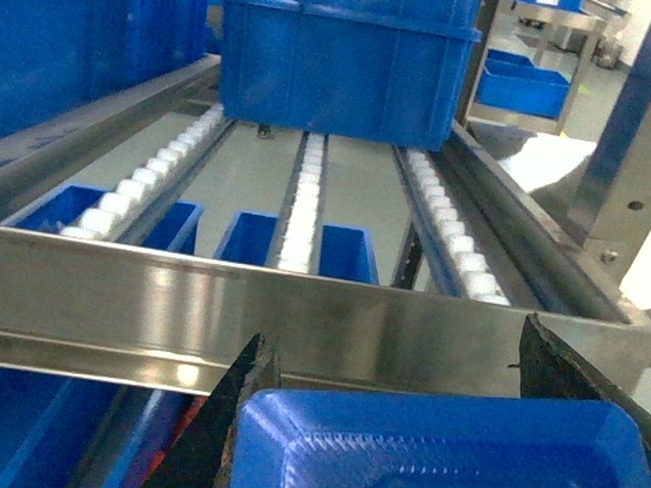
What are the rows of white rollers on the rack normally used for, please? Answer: Letting containers slide along easily
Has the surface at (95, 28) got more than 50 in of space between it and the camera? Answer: No.
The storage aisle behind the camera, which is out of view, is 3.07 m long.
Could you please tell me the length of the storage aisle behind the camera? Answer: 3.07 m
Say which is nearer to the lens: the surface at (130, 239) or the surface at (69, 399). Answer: The surface at (130, 239).
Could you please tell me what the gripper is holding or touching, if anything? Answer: The gripper appears to be holding a blue plastic object at the bottom of the view.
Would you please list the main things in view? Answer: Blue bins, a metal rack, white rollers, gripper fingers
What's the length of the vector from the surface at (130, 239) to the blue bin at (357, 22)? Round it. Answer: About 17 in.
